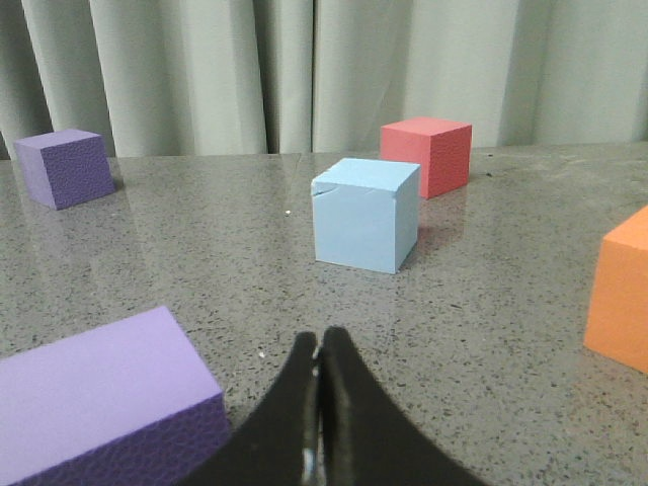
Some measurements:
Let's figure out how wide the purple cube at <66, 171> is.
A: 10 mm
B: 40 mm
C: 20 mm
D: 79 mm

D

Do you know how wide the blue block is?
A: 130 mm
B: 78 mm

B

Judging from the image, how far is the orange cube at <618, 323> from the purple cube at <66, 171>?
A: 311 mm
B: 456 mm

B

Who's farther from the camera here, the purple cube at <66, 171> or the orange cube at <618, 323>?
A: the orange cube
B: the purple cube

B

